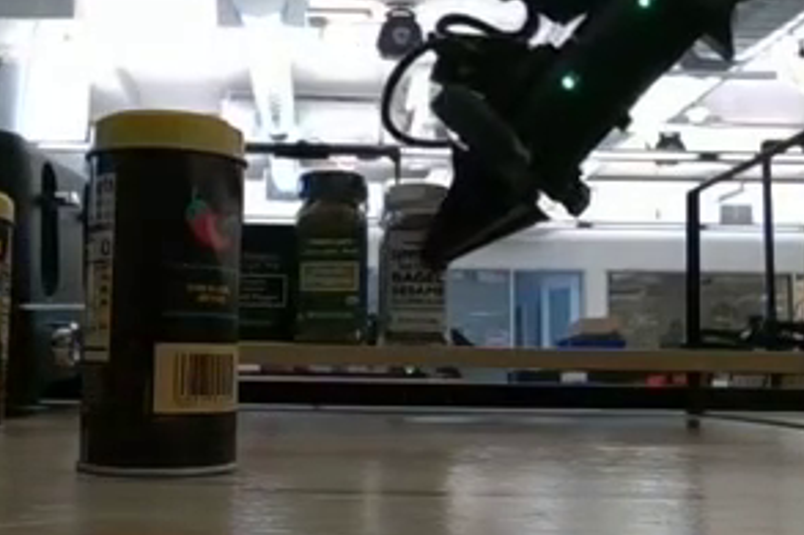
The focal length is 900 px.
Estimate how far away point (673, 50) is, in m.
0.498
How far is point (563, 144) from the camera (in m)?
0.513
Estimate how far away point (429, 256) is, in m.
0.560
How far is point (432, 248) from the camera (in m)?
0.558
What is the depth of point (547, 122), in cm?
51.1
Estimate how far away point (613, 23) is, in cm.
49.7
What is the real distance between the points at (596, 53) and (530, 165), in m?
0.084
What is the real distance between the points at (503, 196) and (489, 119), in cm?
6.3
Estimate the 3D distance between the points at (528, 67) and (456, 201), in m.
0.088
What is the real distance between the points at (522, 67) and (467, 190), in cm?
7.8
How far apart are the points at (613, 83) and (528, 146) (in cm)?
7.9
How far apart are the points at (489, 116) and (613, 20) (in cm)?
10.4
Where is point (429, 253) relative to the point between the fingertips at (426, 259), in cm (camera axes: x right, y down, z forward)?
0.0, -0.3, -1.0
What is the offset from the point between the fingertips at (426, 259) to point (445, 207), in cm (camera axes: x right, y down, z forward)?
0.9, -3.1, -2.2
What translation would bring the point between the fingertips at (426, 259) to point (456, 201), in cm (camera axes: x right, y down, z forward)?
1.5, -3.5, -2.5
